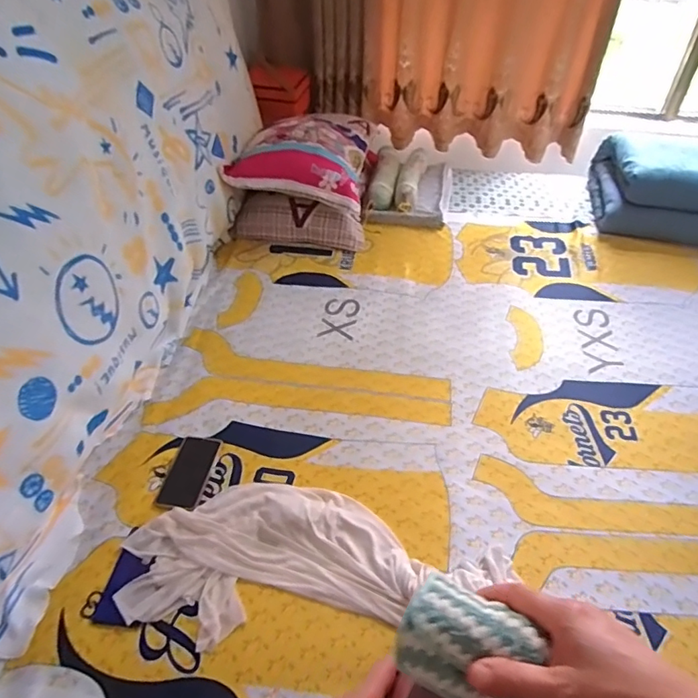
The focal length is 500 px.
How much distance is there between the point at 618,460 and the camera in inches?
40.01

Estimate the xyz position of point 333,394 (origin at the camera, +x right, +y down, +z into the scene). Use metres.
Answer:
(-0.031, 0.112, 1.159)

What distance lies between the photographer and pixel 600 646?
0.827ft

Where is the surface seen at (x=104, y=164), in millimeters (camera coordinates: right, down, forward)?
(-467, -348, 1049)

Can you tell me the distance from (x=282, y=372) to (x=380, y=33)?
1.783 metres

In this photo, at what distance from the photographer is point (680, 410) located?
1113 mm

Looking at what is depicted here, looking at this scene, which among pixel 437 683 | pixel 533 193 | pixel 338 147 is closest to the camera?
pixel 437 683

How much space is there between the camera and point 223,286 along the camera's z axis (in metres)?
1.471

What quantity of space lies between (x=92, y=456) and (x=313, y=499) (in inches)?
18.46

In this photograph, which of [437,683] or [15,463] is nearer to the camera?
[437,683]

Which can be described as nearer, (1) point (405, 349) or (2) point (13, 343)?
(2) point (13, 343)

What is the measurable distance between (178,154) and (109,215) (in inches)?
13.12

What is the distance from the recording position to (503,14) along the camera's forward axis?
224.0 centimetres

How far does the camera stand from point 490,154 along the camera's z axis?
98.74 inches

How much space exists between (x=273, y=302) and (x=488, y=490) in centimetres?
76.9

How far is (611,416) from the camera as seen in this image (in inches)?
43.45

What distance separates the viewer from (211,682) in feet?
2.386

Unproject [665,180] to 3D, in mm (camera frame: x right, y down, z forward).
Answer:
(1028, -536, 1624)

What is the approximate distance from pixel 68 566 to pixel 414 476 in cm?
64.1

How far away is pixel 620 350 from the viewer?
1.278 metres

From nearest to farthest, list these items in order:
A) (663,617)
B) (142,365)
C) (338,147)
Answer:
1. (663,617)
2. (142,365)
3. (338,147)

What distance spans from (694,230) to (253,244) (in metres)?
1.468
